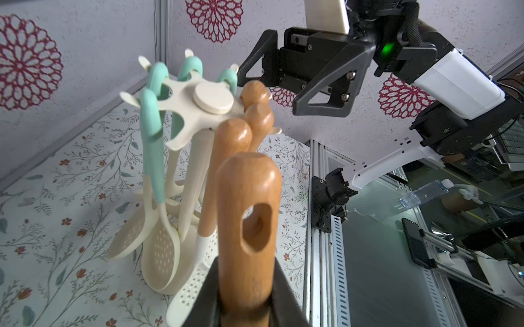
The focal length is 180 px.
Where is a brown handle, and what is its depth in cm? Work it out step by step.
Location: (255, 93)
Opposite edges: (241, 98), (267, 89)
Apparent size = sqrt((267 - 241)^2 + (98 - 89)^2) = 28 px
True size ≈ 1.8 cm
Distance = focal length * true size / apparent size = 180 * 1.8 / 28 = 11.6 cm
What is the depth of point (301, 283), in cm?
47.1
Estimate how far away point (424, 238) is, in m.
0.731
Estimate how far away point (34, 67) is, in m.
0.371
